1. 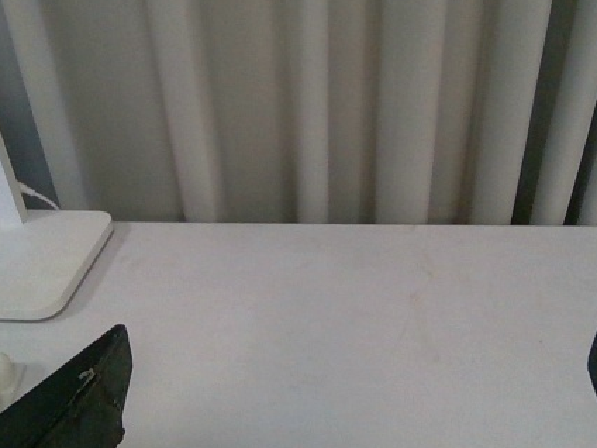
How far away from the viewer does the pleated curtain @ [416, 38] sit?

Around 52.6 cm.

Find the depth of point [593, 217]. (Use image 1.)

The camera is 61.4 cm from point [593, 217].

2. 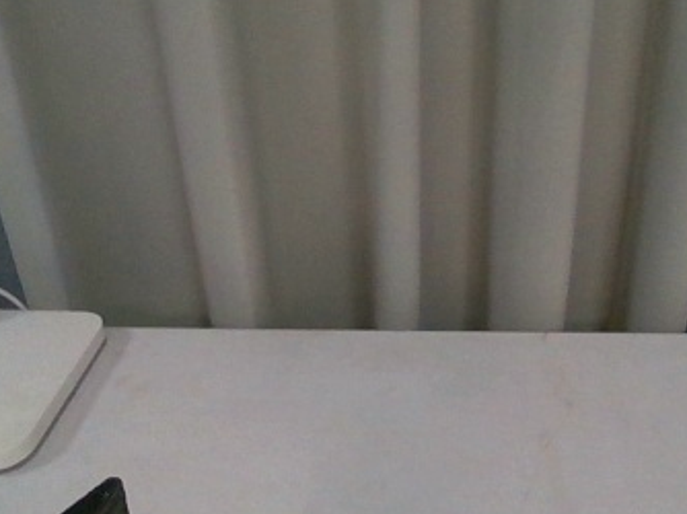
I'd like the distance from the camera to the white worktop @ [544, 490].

About 44.5 cm.

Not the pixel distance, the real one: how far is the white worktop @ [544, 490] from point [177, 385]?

I get 25.5 cm.

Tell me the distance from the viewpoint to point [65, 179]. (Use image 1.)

It's 64.5 cm away.

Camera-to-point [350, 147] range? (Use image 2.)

61.0 cm or so.

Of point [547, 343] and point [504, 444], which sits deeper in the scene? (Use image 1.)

Point [547, 343] lies farther out.

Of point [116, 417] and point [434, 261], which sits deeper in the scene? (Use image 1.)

Point [434, 261], by depth.

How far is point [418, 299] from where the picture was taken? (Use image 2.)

It's 64.4 cm away.

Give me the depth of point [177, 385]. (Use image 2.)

Close to 55.9 cm.

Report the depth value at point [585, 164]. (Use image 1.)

Roughly 60.5 cm.

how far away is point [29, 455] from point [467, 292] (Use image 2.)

Around 34.3 cm, point to point.

